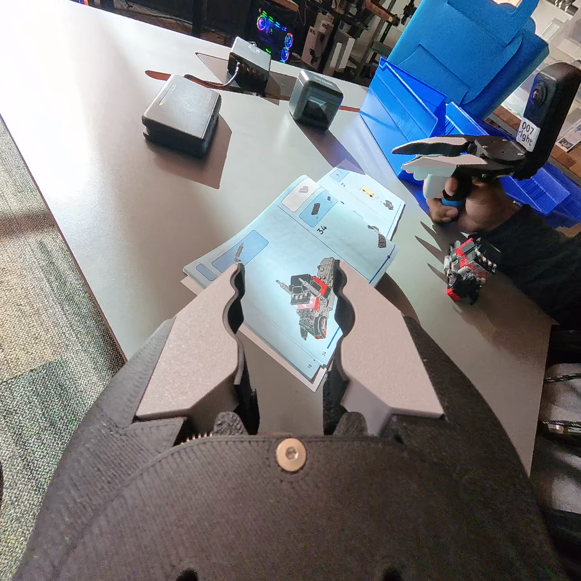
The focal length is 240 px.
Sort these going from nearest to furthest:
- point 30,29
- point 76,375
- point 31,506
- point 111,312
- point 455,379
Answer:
point 455,379 < point 111,312 < point 30,29 < point 31,506 < point 76,375

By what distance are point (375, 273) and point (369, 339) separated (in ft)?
0.538

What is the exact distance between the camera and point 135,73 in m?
0.301

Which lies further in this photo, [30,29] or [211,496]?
[30,29]

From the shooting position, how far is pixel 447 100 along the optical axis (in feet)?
2.180

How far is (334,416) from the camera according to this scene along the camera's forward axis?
0.167 metres

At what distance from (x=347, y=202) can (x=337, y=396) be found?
258mm

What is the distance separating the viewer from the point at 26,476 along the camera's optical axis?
62.4 centimetres

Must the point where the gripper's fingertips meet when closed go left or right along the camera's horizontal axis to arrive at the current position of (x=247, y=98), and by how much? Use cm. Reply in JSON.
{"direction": "left", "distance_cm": 6.9}

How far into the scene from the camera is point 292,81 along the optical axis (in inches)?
20.85

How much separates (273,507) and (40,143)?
289 millimetres

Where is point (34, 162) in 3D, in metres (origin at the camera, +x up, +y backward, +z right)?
(0.095, -0.182, -0.191)

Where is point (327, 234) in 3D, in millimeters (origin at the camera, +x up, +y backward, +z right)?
(54, -235, 36)

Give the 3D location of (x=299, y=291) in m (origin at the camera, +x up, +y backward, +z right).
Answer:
(-0.001, -0.214, 0.008)

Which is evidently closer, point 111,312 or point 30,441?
point 111,312

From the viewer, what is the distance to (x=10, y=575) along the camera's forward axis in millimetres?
538

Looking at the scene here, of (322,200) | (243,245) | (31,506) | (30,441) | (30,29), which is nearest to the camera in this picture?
(243,245)

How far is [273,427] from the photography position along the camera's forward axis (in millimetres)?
149

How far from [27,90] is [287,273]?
11.14 inches

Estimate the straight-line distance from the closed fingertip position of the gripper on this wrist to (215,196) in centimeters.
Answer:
13.8

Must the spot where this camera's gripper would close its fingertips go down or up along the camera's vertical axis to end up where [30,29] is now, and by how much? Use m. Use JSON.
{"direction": "up", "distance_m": 0.268}

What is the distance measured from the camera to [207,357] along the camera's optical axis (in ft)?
0.251

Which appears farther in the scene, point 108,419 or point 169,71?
point 169,71

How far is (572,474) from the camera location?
0.722 feet

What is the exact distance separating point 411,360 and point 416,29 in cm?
96.8

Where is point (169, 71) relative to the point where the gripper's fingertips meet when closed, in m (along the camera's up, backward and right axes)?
(0.289, -0.187, -0.168)

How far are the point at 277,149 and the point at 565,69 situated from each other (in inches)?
12.72
